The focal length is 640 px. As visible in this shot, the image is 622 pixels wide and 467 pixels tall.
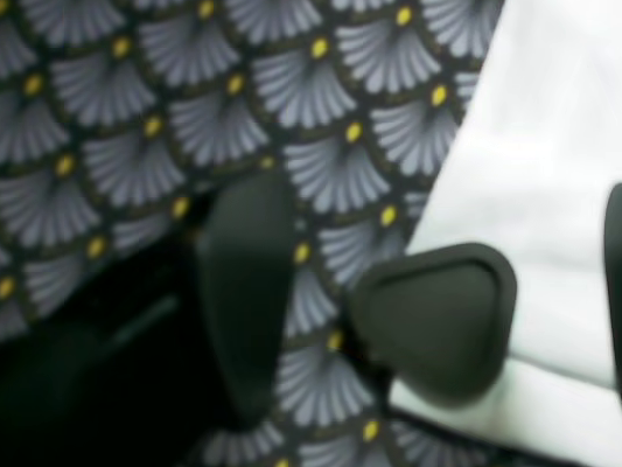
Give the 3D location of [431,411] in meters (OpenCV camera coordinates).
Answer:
(0.035, 0.052, 0.180)

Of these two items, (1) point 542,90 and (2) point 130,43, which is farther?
(2) point 130,43

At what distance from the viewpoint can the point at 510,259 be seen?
0.182 meters

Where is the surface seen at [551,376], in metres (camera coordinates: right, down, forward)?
(0.070, 0.042, 0.175)

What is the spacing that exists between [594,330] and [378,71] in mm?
102

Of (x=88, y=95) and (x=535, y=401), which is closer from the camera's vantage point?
(x=535, y=401)

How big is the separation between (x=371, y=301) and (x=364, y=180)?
0.125 ft

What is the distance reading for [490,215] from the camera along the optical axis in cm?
18.4

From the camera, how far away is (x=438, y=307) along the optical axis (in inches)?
6.86

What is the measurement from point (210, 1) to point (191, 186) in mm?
58

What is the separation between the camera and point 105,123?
211 mm

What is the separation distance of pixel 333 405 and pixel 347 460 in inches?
0.64

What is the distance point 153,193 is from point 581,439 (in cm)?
14.6

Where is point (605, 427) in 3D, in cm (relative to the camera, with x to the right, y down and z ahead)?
(8.5, 5.7, 17.0)

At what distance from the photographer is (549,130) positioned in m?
0.183

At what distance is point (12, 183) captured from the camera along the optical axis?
21.4 cm

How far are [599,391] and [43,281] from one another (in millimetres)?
167

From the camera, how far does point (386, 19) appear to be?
19.7 cm

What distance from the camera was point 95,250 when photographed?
20.6 centimetres

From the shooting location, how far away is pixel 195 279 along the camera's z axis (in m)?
0.084

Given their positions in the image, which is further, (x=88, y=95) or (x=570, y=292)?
(x=88, y=95)
